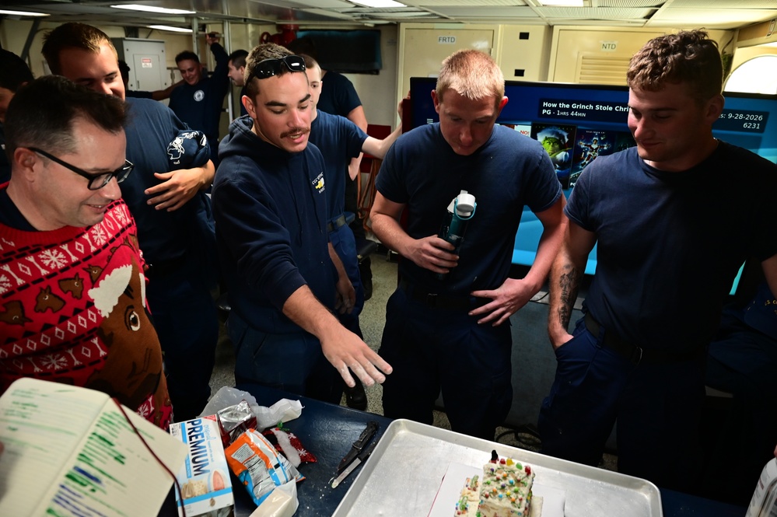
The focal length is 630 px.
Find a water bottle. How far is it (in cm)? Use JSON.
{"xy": [456, 221], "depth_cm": 142.5}
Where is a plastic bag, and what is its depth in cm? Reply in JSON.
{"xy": [260, 411], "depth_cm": 129.2}
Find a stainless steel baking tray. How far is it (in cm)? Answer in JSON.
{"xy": [438, 448], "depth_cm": 124.7}
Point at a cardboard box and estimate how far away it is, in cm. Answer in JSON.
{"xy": [204, 469], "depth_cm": 107.8}
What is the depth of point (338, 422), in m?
1.324
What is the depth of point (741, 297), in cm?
196.6
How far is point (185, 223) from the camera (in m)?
1.824
